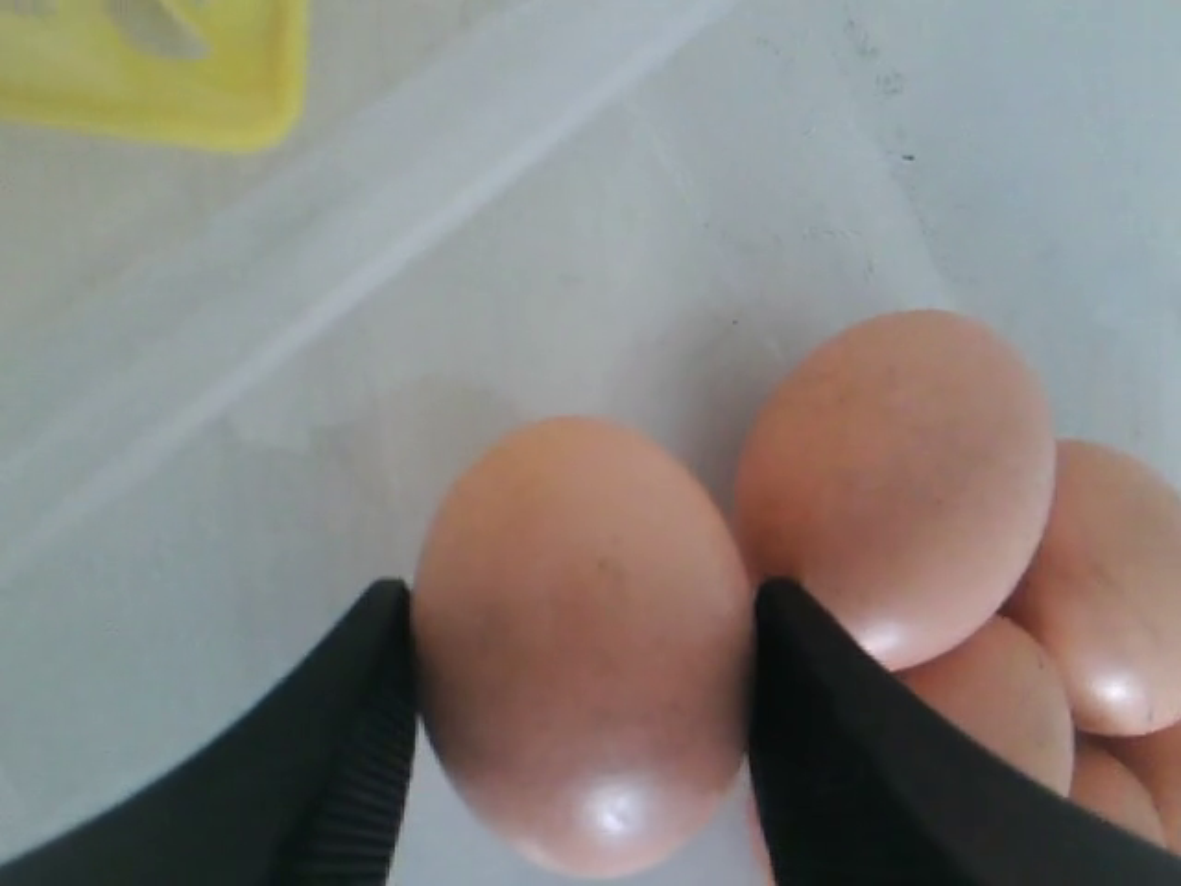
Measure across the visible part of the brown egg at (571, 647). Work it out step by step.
Real size ≈ 3.9 cm
Edges: (417, 647), (751, 647)
Apparent size = 751 − 417 = 334 px
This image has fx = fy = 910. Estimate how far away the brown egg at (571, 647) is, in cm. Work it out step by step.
Depth = focal length × real size / apparent size = 910 × 3.9 / 334 = 10.6 cm
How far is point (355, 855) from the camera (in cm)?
9.0
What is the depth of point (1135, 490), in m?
0.150
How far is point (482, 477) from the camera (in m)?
0.109
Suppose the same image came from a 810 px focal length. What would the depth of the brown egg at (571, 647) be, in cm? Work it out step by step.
Depth = focal length × real size / apparent size = 810 × 3.9 / 334 = 9.5 cm
